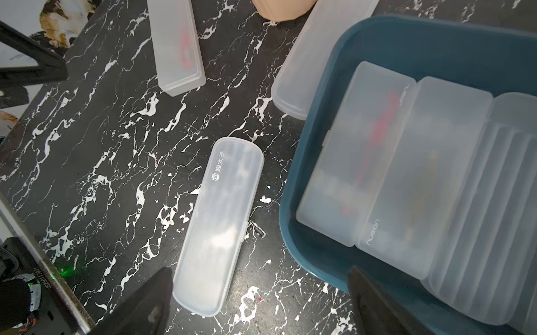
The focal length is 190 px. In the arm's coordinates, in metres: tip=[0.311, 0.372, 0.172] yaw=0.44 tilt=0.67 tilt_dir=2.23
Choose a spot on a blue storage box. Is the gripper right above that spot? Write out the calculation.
Blue storage box: at (289, 209)
Where the gripper would land: (282, 235)
Offset right in the picture ≈ 0.011 m
Offset up in the picture ≈ 0.031 m
Picture right, in the arm's axes = (cos(yaw), sin(yaw)) = (cos(0.44), sin(0.44)) = (0.905, 0.426)
Picture up, in the arm's axes = (-sin(yaw), cos(yaw)) = (-0.426, 0.905)
Move = offset right * picture right + offset up * picture up = 0.011 * (0.905, 0.426) + 0.031 * (-0.426, 0.905) = (-0.003, 0.033) m
New position = tip + move = (0.311, 0.372) + (-0.003, 0.033) = (0.308, 0.405) m
Length of the move = sqrt((-0.003)^2 + 0.033^2) = 0.033 m
Lined up (within 0.02 m)? 0.033 >= 0.02, so no
